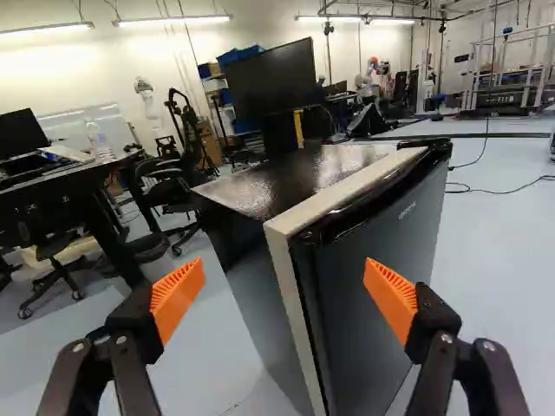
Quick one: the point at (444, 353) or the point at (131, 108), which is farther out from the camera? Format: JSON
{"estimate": "point at (131, 108)"}
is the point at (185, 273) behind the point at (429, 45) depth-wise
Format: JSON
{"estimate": false}
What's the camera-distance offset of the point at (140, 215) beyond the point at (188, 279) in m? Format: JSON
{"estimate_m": 2.70}
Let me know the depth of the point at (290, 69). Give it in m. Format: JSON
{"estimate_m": 3.39}
